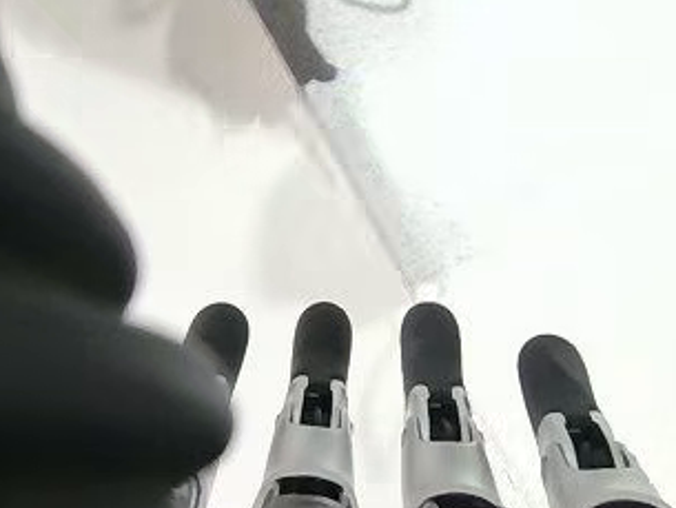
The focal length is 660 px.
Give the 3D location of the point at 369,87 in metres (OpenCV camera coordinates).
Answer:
(0.027, -0.148, 0.609)

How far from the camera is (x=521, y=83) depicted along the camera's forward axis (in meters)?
0.59

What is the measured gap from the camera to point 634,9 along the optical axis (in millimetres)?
557

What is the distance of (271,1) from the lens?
602mm

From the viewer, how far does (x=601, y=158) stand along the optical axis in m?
0.60

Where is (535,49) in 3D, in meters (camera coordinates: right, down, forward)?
(0.165, -0.170, 0.580)

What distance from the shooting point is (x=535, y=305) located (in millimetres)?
652

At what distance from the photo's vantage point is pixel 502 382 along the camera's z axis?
0.68 metres

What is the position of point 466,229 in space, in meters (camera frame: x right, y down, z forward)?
(0.122, -0.022, 0.638)

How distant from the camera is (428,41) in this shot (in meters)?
0.59

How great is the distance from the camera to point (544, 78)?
1.918ft

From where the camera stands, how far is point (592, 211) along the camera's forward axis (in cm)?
61.4

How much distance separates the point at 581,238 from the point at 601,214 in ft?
0.09
